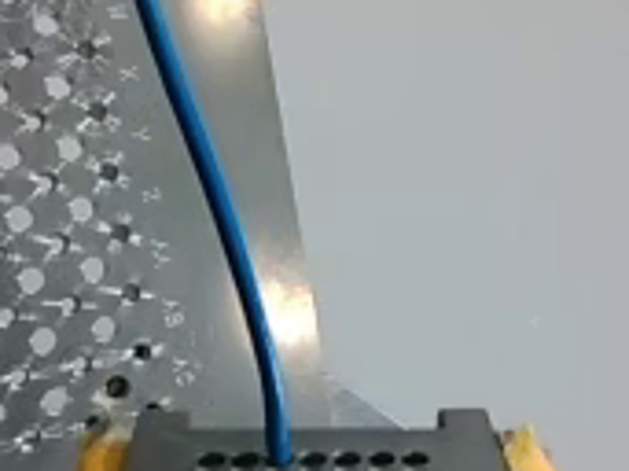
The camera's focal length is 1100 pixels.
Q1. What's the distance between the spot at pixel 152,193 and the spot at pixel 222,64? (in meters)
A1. Roughly 0.050 meters.

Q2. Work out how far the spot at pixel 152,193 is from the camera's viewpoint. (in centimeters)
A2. Roughly 36.6 centimeters.

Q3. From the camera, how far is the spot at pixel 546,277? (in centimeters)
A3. Roughly 83.9 centimeters.

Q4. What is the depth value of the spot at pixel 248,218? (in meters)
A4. Roughly 0.377 meters.

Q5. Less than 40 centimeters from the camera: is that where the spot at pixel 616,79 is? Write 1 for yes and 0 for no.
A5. 0

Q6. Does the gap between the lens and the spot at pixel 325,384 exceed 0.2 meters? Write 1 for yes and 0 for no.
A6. 1

